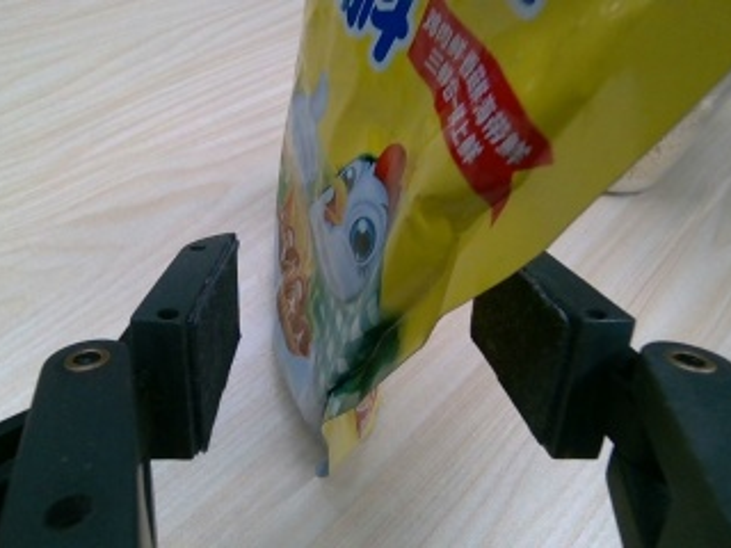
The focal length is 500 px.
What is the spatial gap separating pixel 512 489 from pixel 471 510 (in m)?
0.016

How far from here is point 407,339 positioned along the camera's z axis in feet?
0.275

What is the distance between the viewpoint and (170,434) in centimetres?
8.0

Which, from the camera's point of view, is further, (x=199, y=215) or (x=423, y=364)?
(x=199, y=215)

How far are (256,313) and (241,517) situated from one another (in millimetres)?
70

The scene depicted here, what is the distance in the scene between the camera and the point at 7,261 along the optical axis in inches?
6.87

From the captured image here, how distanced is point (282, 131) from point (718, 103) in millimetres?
203

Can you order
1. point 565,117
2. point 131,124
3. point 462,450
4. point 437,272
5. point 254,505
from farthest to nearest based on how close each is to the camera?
point 131,124 > point 462,450 > point 254,505 > point 437,272 > point 565,117

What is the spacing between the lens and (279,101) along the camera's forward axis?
0.876 ft

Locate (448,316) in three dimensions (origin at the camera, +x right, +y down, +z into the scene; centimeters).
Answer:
(3.2, 1.7, 19.9)

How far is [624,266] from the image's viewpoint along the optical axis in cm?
23.4

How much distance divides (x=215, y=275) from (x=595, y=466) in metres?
0.146

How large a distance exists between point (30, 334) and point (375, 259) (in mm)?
134

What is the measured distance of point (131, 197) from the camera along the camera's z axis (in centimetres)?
20.5

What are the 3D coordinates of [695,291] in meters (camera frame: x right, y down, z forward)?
(0.146, 0.008, 0.232)

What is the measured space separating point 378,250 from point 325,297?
0.030 meters

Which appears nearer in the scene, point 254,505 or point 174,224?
point 254,505

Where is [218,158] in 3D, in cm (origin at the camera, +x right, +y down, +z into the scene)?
(-7.0, -5.5, 23.0)

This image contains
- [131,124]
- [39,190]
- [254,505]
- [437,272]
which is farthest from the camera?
[131,124]

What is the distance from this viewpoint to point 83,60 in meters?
0.260

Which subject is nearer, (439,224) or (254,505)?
(439,224)

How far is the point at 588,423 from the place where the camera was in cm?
7.5

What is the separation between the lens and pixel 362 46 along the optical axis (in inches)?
3.80
